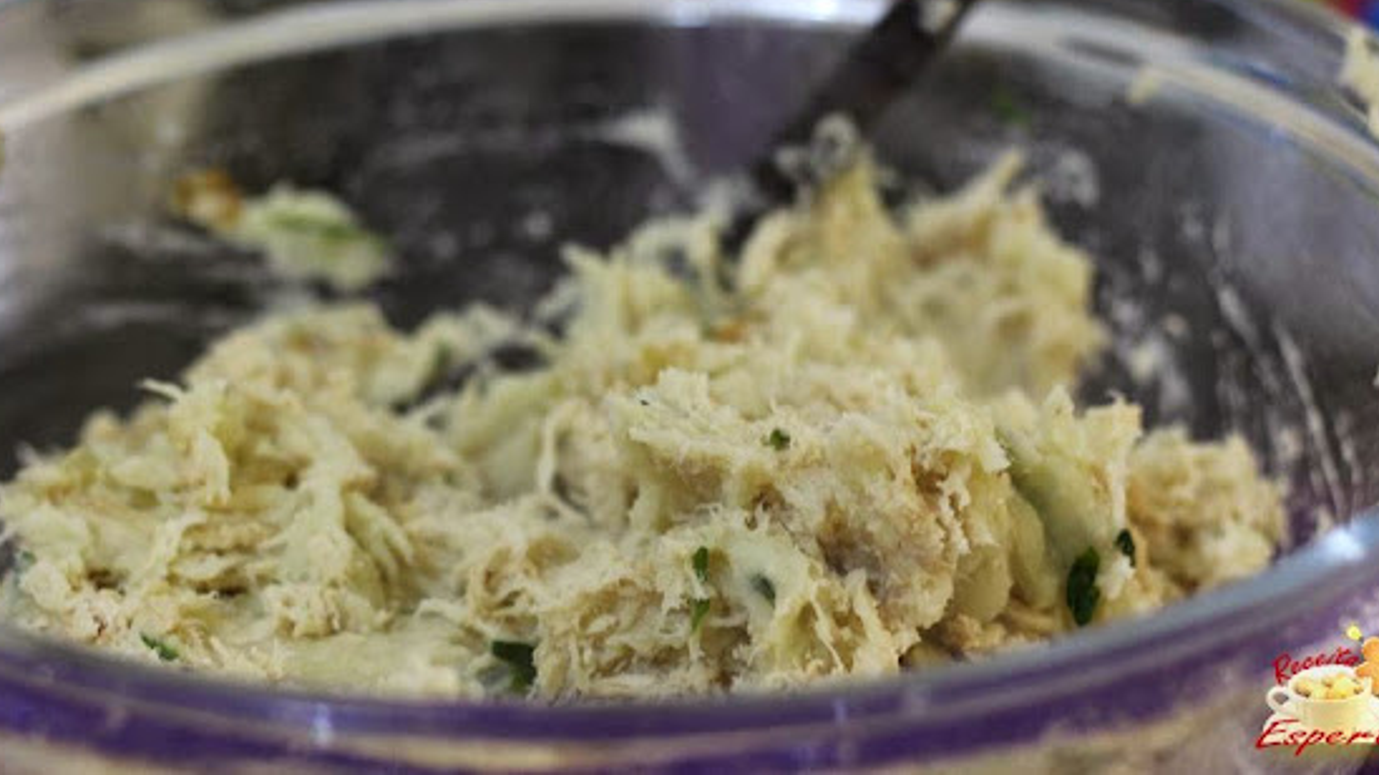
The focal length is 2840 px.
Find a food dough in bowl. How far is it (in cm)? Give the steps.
Location: (647, 471)
Edge pixels: (3, 532), (1241, 441)
Span in pixels = √((1241 - 3)² + (532 - 441)²) = 1241 px
Actual span ≈ 16.5 cm
Depth = focal length · actual span / span in pixels = 2840 · 16.5 / 1241 = 37.8 cm
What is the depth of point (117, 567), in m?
0.375
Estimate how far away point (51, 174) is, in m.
0.450
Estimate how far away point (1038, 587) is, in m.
0.358
